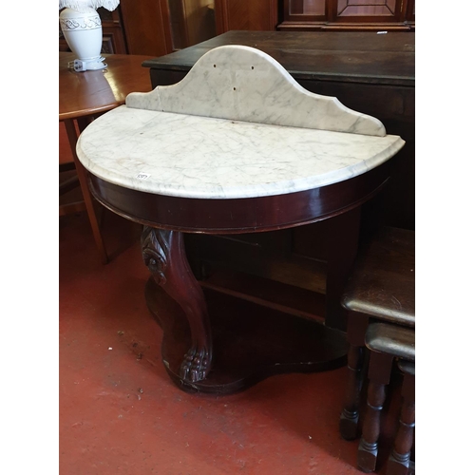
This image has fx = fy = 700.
The longest visible dimension of the white ceramic urn located at x=84, y=37 is 0.26 m.
To grasp the carved claw foot located at x=195, y=365, the gripper must open about 0.09 m.
In reality, the white ceramic urn located at x=84, y=37 is 0.15 m wide.
